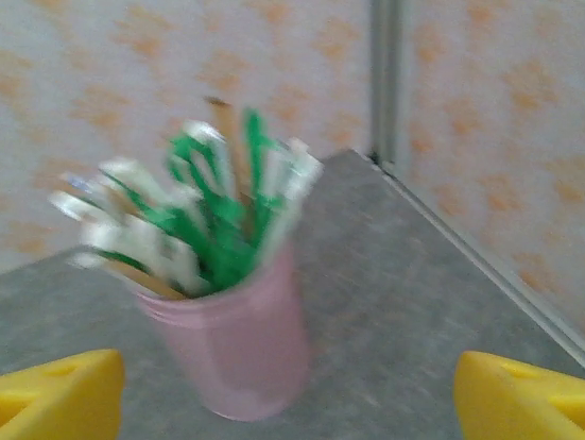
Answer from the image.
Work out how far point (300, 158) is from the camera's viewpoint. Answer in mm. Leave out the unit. 234
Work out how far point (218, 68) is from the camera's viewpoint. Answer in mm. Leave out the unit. 471
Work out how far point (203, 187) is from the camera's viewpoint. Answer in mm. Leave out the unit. 237
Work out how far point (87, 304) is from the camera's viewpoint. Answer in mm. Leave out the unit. 452
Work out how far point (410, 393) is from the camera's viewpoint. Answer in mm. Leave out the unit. 341
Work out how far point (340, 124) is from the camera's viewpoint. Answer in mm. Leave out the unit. 585
